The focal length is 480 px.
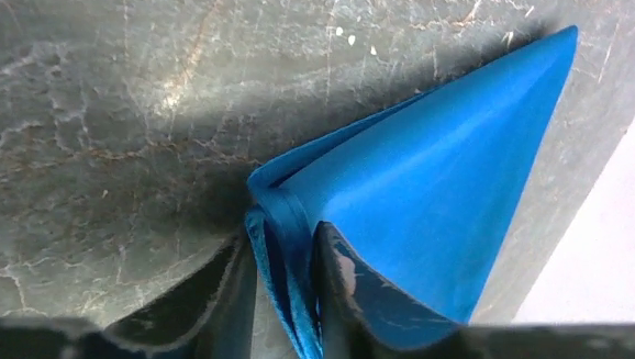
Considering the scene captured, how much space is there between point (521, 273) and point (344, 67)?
545mm

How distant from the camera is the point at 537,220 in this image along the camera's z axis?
20.48 inches

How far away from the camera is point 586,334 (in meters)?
0.034

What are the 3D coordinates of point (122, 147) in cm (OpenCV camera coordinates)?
(-4.4, -0.7, 10.4)

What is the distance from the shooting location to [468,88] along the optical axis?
20.7 cm

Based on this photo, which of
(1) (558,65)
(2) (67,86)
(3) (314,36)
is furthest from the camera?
(1) (558,65)

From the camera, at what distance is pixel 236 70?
11.9cm

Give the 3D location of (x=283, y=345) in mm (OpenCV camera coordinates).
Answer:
(-15, 74, 211)

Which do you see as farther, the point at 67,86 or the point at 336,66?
the point at 336,66

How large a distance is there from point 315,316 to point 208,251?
1.48 inches

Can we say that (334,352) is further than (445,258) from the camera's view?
No

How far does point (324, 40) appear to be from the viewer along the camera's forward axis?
0.137 m

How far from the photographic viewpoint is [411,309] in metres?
0.083

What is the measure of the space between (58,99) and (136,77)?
0.055ft

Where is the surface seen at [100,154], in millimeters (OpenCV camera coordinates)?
(-48, -6, 101)

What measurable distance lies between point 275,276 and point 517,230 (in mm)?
386

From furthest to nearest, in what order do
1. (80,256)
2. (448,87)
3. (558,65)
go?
(558,65) → (448,87) → (80,256)

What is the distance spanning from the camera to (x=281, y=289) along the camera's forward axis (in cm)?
14.1

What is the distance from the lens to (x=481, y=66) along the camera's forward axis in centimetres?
22.7

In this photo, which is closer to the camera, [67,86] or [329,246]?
[67,86]

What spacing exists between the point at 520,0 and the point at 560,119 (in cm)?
19.3

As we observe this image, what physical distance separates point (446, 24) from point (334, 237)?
0.105m

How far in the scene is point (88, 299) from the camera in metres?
0.117
